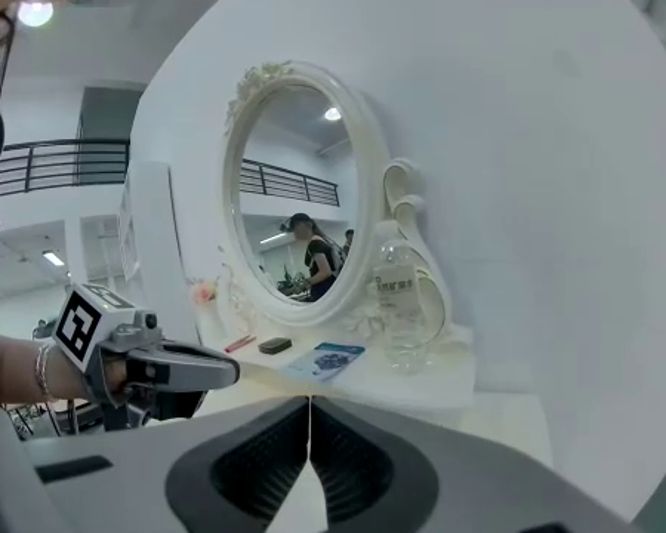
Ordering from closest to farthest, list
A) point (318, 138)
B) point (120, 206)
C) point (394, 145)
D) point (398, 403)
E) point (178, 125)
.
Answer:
point (398, 403)
point (394, 145)
point (318, 138)
point (178, 125)
point (120, 206)

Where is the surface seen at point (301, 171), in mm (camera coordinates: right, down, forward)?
(-76, -238, 530)

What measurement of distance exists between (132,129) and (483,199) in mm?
4618

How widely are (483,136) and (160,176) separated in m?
1.66

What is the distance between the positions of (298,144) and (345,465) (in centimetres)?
60.1

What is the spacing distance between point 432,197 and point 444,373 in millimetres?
289

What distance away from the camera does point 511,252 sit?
307 millimetres

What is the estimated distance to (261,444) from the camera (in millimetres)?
61

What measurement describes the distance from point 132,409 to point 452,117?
58.3 centimetres

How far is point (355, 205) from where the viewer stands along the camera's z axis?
0.44m

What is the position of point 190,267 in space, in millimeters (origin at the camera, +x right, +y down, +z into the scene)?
(-814, -7, 1124)

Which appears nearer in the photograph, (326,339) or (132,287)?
(326,339)

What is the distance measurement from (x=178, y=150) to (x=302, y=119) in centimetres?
108.7

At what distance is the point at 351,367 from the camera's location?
0.37m

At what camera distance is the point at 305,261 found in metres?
0.55

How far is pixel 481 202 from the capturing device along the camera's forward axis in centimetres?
32.5

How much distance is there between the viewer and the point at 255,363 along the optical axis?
1.542ft

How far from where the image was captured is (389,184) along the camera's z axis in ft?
1.18

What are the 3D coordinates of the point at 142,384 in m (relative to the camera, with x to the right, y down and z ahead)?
(-0.175, 0.107, 0.146)

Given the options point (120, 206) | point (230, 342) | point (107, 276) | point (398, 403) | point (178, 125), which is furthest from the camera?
point (107, 276)

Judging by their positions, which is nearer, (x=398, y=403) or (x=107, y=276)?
(x=398, y=403)

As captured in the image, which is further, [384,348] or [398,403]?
[384,348]

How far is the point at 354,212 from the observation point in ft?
1.47
